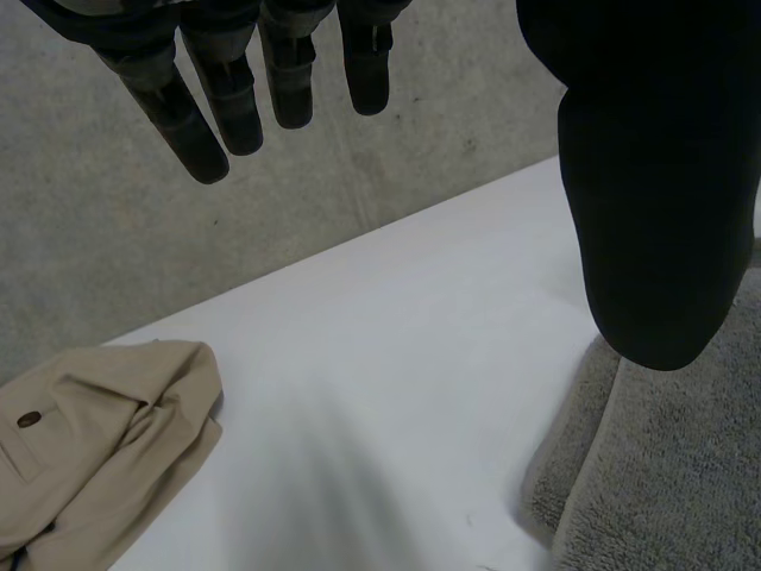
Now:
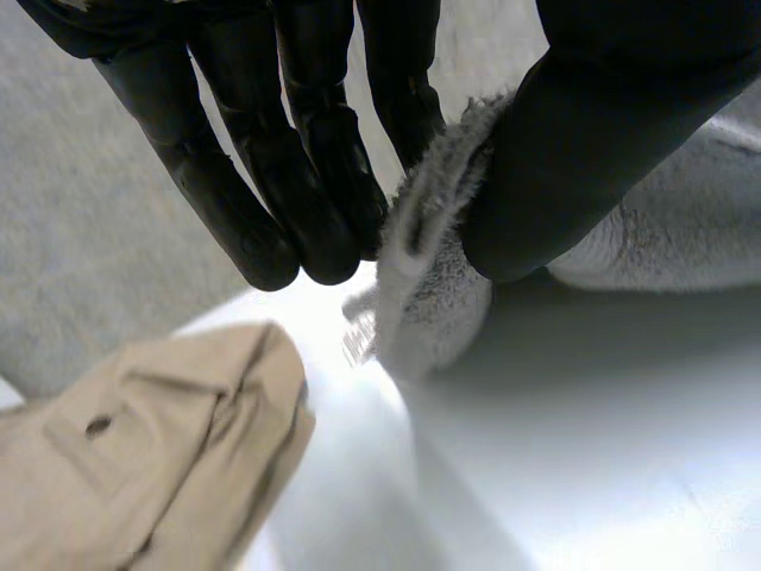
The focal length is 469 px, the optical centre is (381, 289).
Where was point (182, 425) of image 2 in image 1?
[101, 427]
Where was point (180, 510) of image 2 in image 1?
[85, 499]
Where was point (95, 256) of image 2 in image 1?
[58, 258]
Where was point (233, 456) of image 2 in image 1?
[141, 458]
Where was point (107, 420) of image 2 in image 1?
[38, 416]
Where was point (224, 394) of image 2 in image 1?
[145, 403]
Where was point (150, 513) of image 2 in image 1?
[59, 499]
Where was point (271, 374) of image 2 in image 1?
[189, 390]
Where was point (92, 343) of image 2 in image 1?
[44, 336]
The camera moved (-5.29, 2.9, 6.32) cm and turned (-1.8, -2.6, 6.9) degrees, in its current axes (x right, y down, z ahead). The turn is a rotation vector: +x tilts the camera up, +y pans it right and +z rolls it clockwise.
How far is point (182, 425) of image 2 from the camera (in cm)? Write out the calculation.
Match in image 1: (101, 427)
Lens distortion: small
Corrected for the turn = (101, 427) rotated by (1.8, 2.6, -6.9) degrees = (148, 438)
Parallax in x = 148 - 182 = -34 px
Pixels from centre = 148 - 381 = -233 px
Depth = (focal length * move right - pixels from centre * move ahead) / parallax = (469 * (-5.29) - (-233) * 6.32) / (-34) = (-2481.01 - (-1472.56)) / (-34) = -1008.45 / (-34) = 29.7 cm
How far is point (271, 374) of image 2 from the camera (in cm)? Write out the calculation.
Match in image 1: (189, 390)
Lens distortion: small
Corrected for the turn = (189, 390) rotated by (1.8, 2.6, -6.9) degrees = (227, 394)
Parallax in x = 227 - 271 = -44 px
Pixels from centre = 227 - 381 = -154 px
Depth = (focal length * move right - pixels from centre * move ahead) / parallax = (469 * (-5.29) - (-154) * 6.32) / (-44) = (-2481.01 - (-973.28)) / (-44) = -1507.73 / (-44) = 34.3 cm
